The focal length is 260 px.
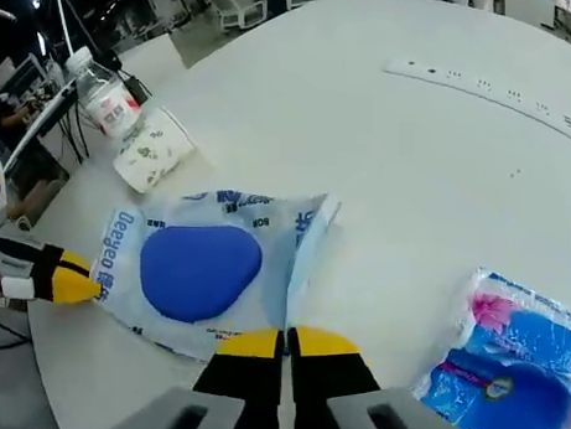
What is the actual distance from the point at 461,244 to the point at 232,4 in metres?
3.100

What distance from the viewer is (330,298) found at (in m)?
0.148

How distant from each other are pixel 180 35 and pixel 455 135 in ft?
17.661

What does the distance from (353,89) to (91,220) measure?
0.368m

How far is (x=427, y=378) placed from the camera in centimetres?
9.3

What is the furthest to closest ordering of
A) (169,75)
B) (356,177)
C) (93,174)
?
(169,75)
(93,174)
(356,177)

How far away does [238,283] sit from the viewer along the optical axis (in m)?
0.159

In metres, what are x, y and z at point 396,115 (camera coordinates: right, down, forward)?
(0.108, -0.094, 0.223)

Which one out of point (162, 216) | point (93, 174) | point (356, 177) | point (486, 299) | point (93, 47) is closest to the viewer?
point (486, 299)

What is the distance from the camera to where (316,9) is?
57.8cm

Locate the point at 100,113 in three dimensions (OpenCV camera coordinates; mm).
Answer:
(-200, -109, 216)

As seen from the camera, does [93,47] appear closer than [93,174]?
No

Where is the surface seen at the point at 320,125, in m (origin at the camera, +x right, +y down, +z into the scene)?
(0.034, -0.086, 0.243)

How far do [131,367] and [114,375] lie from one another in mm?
24

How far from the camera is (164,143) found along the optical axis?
23.2 centimetres

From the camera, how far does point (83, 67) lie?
7.22 inches

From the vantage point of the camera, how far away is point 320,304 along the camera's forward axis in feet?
0.485

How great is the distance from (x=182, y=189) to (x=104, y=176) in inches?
7.87

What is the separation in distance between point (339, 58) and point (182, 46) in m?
4.369

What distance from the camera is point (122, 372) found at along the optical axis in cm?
14.8

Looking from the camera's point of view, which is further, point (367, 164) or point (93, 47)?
point (93, 47)

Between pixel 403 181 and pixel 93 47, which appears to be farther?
pixel 93 47

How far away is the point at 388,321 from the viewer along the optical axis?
0.427ft
